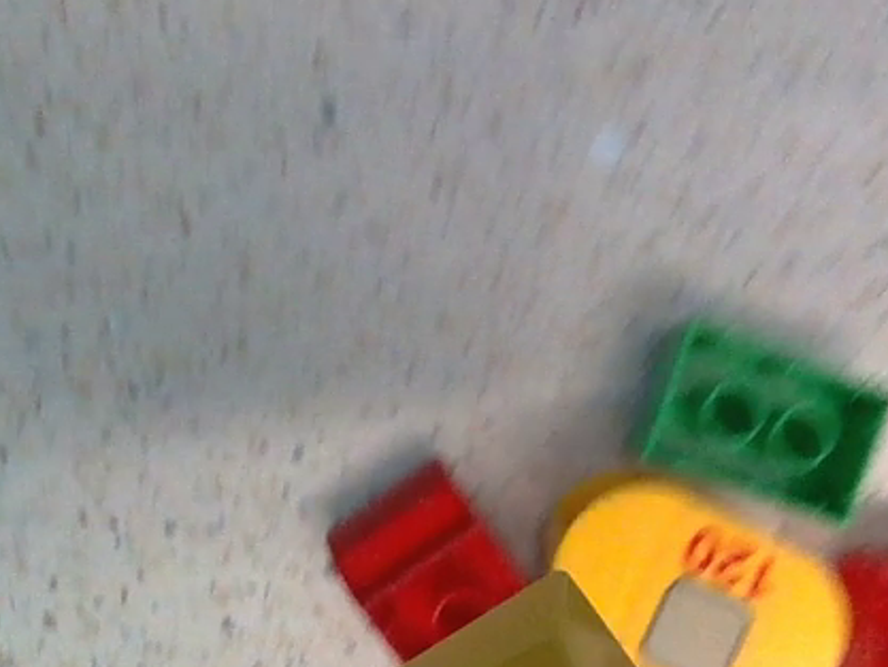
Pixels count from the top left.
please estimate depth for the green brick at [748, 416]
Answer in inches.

I'd estimate 7.0 inches.

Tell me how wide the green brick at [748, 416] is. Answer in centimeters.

Close to 3.0 centimeters.

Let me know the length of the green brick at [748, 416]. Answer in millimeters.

It's about 49 millimeters long.

